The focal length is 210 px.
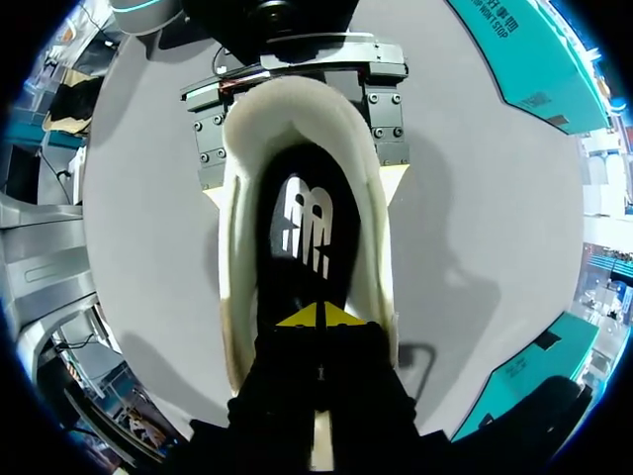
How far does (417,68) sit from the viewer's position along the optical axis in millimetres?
152

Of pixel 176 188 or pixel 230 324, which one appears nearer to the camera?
pixel 230 324

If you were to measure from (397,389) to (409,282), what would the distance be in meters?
0.13

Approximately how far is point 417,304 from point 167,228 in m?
0.25

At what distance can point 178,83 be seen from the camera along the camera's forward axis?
0.493 feet

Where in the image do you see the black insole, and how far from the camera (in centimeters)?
(308, 229), 12.5 centimeters

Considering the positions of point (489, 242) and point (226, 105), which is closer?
point (226, 105)

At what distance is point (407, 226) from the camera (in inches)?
6.56

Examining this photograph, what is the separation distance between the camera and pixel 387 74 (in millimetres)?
84

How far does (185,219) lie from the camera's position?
16.4 centimetres

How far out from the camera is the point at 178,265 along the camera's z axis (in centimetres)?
16.8

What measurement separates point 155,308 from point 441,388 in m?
0.38

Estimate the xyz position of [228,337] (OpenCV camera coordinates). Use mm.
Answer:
(-41, 50, 78)

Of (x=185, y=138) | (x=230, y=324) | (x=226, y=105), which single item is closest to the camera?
(x=230, y=324)

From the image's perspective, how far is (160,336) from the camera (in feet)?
0.58

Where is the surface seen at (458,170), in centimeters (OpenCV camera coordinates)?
(13.0, -5.4, 16.2)

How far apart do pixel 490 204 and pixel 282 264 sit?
0.21 metres

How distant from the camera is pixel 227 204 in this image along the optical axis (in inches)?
3.09
